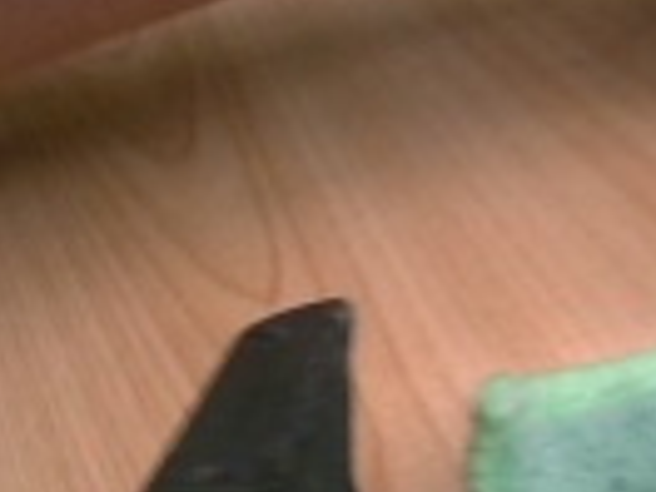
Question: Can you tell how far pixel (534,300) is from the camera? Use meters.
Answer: The estimated depth of pixel (534,300) from the camera is 0.16 metres.

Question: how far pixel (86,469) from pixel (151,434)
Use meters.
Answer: Between pixel (86,469) and pixel (151,434), the distance is 0.01 metres.

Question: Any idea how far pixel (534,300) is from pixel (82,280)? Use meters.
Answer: The vector from pixel (534,300) to pixel (82,280) has a length of 0.07 metres.

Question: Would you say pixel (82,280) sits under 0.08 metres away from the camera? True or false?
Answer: False.

